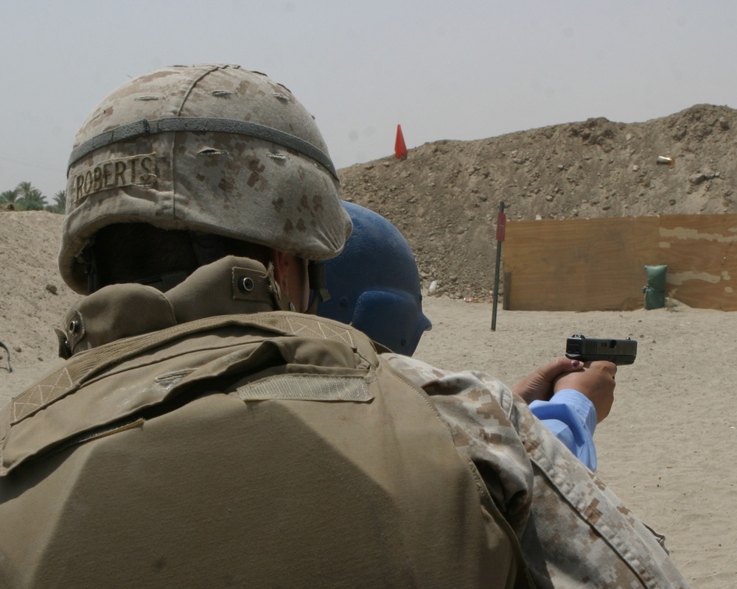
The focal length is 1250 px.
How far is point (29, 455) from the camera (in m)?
0.831
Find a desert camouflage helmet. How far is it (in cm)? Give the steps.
Position in the image: (203, 166)
Edges: (70, 161), (335, 172)
Span in the image = √((335 - 70)² + (172 - 161)²) = 265 px
Real span ≈ 22.8 cm
Distance from the camera = focal length · real span / span in the image = 1250 · 22.8 / 265 = 107.5 cm
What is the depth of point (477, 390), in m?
0.912
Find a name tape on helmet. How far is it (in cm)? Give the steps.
Position in the image: (113, 176)
Edges: (68, 188), (155, 163)
Span in the image = √((155 - 68)² + (188 - 163)²) = 91 px
Real span ≈ 7.7 cm
Distance from the camera = focal length · real span / span in the image = 1250 · 7.7 / 91 = 105.8 cm
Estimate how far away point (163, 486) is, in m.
0.820
